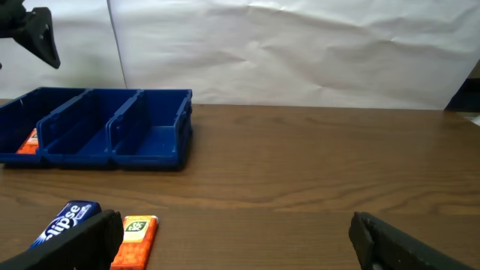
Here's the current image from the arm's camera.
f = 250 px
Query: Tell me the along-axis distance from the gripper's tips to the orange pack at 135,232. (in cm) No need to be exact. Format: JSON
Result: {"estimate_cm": 11}
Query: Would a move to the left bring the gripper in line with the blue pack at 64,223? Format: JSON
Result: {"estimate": true}
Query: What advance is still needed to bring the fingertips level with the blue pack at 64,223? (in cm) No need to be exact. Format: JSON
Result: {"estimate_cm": 11}
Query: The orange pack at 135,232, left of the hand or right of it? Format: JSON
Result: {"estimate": "left"}
